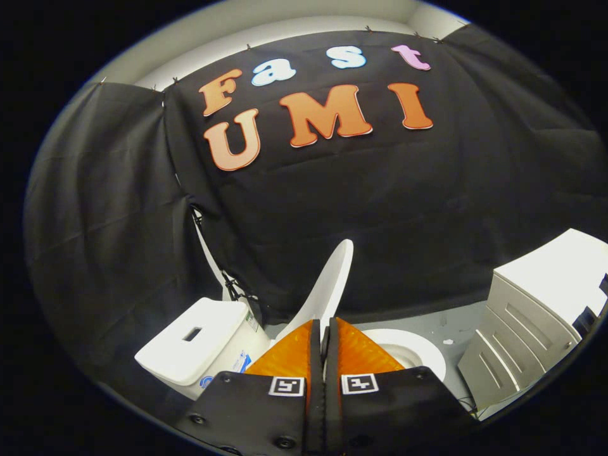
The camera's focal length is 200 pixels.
[request] Checking: how far is the white tank at pixel (197, 342) from my camera right now? Tell me briefly.
[reply] Maybe 16.5 in.
[request] Looking at this photo, is pixel (225, 235) or pixel (474, 227) farther from where the picture was taken? Tell me briefly.
[reply] Pixel (225, 235).
[request] Measure the straight-line distance from pixel (287, 212) to the white tank at pixel (197, 342). Tell me briefly.
[reply] Best guess: 31.8 in.
